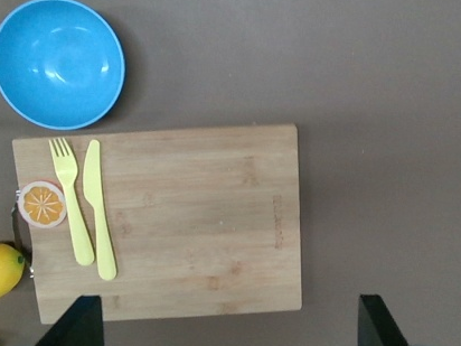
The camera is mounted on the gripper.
Suppose a gap were cut just big enough for the blue bowl at [57, 54] to drop through. Could the orange-slice disc be dropped through it?
Yes.
Starting at the middle of the photo, does the path to the orange-slice disc head away from or towards the right border?
Away from.
For a narrow frame that holds only half the photo, left or right, which half should go in so the blue bowl at [57, 54] is included?
Left.
Would the orange-slice disc be on the right or left hand side of a person looking over the camera's shoulder?
Left.
When adding a border on one side to centre the blue bowl at [57, 54], which side is left without a border, right or left?
Right.
